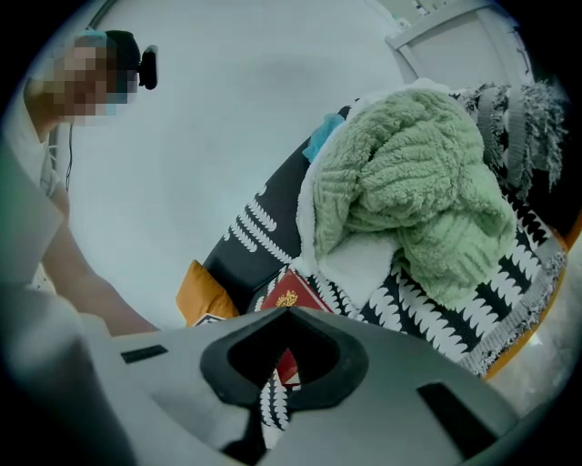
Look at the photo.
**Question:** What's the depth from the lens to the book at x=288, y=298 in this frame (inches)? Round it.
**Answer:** It's roughly 13 inches from the lens.

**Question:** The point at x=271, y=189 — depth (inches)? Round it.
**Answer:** Estimated at 18 inches.

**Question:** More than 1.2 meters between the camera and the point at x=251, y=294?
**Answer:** no

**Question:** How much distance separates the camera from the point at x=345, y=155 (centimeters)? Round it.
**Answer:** The depth is 15 centimeters.

